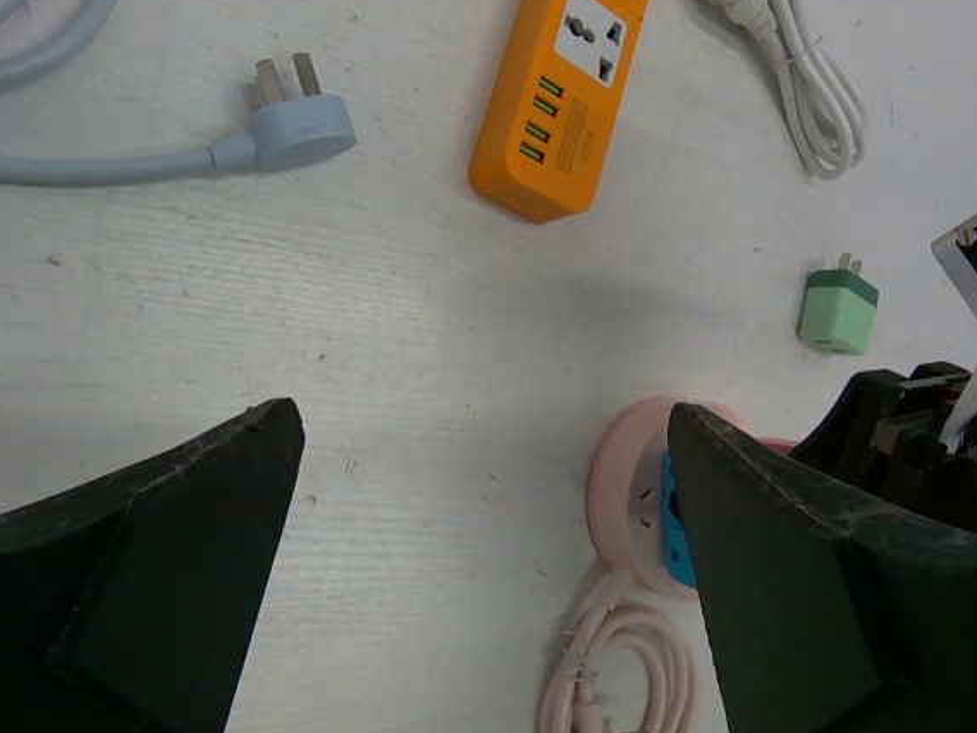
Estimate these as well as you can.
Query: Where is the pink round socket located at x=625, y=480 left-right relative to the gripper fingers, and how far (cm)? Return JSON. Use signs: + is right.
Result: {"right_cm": 6.0}
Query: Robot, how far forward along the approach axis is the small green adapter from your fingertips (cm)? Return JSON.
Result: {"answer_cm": 19.6}
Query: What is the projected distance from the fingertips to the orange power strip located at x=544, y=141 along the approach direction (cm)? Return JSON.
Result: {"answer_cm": 16.7}
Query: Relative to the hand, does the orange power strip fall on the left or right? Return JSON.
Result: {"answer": "right"}
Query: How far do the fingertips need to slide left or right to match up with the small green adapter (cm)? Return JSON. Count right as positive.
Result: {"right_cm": 20.7}
